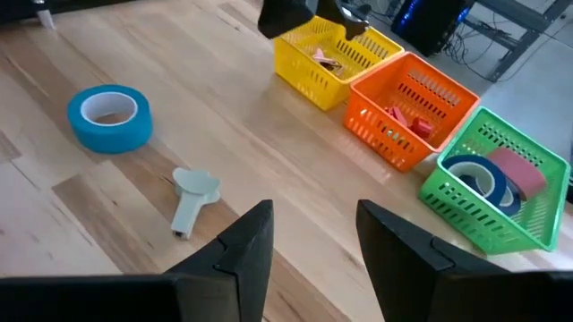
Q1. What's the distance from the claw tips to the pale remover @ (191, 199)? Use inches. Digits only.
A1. 5.3

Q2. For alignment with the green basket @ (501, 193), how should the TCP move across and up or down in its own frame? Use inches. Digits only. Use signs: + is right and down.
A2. [+7.3, +2.7]

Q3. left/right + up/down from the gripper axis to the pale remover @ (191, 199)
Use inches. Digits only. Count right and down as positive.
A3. [-3.4, +1.8]

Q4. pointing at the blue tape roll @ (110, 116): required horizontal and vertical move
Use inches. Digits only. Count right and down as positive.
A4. [-7.1, +0.0]

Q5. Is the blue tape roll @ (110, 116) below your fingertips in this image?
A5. no

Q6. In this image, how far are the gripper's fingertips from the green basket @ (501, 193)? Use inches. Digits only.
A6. 9.7

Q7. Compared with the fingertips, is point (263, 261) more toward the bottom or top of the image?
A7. bottom

